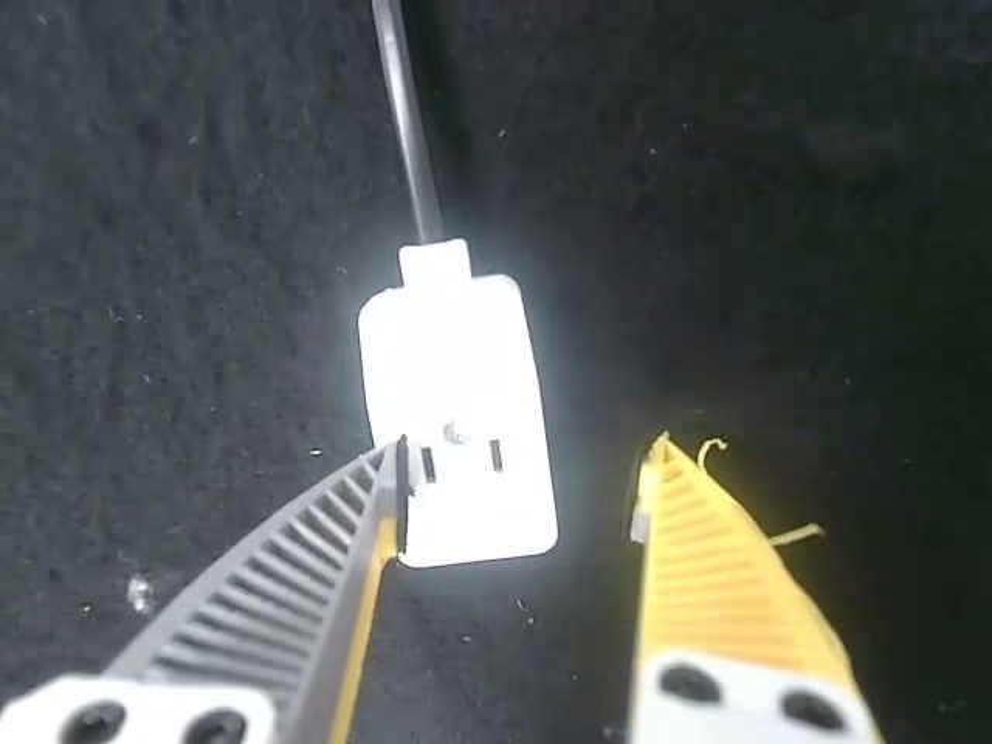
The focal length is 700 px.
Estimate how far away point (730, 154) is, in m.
0.132
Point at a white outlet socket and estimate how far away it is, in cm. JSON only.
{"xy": [453, 406], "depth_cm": 12.6}
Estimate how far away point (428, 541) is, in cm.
12.6
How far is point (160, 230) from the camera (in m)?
0.139
